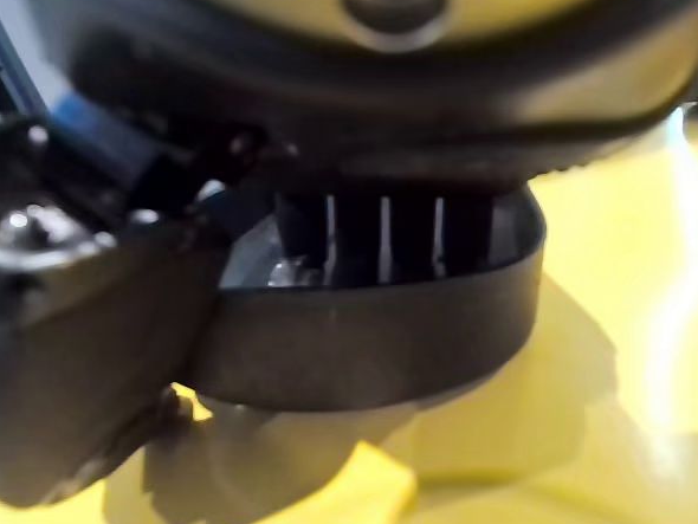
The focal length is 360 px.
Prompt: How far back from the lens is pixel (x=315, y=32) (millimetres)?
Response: 45 millimetres or so.

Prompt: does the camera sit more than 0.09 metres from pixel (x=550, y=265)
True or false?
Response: True

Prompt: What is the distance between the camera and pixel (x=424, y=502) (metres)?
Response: 0.080 metres or so.

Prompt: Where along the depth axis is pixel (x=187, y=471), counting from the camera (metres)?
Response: 0.100 metres from the camera.

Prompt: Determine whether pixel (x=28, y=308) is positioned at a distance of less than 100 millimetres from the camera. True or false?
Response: True

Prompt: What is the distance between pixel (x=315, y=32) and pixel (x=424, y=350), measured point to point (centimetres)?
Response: Roughly 6.8 centimetres in a straight line.

